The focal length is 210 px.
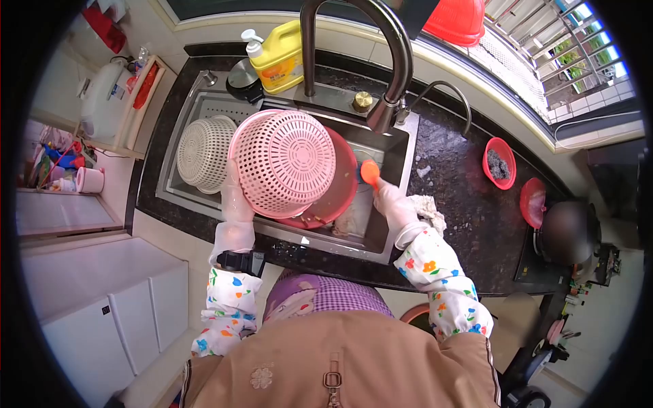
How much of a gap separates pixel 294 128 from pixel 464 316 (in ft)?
1.447

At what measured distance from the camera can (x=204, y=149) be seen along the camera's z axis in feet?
1.449

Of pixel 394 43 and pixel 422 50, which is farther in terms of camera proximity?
pixel 422 50

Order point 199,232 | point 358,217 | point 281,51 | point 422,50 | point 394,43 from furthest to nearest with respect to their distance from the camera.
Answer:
1. point 358,217
2. point 199,232
3. point 422,50
4. point 281,51
5. point 394,43

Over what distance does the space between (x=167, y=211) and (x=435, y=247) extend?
28.38 inches

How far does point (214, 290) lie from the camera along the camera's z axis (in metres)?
0.310

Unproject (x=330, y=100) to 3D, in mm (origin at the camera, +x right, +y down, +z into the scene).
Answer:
(-13, -285, 527)

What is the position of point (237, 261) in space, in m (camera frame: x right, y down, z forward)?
(-0.185, 0.110, 0.352)

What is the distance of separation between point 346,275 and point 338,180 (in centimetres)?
27.6

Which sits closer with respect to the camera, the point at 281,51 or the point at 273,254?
the point at 281,51

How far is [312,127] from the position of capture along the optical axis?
15.50 inches

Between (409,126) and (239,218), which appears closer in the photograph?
(239,218)

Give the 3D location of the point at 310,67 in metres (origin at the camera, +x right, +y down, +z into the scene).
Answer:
(-0.054, -0.302, 0.394)

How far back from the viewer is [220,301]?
306 mm

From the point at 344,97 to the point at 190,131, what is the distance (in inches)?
17.81

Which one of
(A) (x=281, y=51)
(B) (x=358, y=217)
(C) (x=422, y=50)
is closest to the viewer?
(A) (x=281, y=51)

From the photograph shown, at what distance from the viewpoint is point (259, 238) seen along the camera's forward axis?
515 mm

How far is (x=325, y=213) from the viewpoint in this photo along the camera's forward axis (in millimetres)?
631

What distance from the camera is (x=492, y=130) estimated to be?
542 millimetres

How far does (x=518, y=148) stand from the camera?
1.802 ft

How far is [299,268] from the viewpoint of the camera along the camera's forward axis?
52.4 centimetres

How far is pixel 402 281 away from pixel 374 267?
0.323 ft

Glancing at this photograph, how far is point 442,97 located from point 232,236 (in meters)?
0.664
